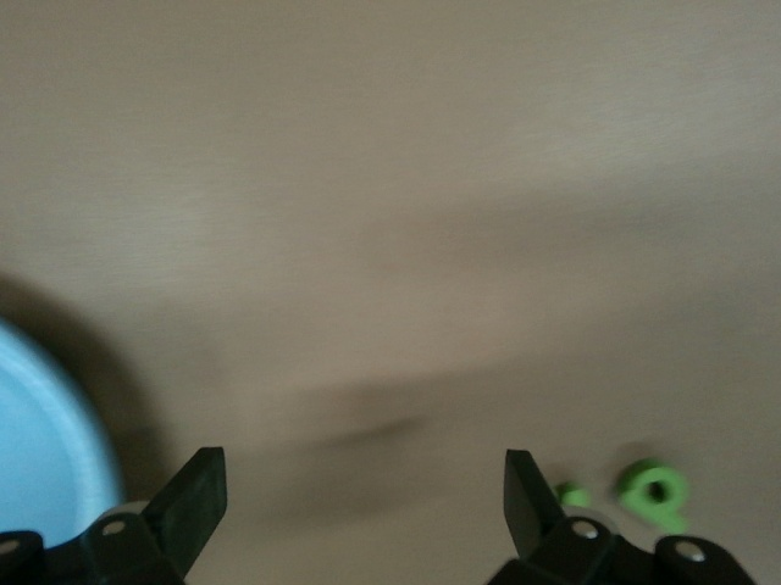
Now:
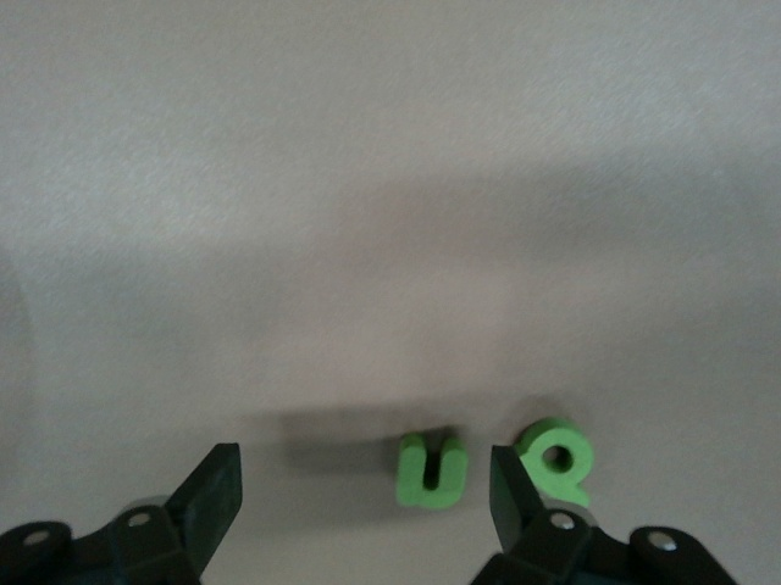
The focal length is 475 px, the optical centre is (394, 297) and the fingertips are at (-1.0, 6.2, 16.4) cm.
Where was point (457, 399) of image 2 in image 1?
[555, 442]
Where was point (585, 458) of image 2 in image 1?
[679, 491]
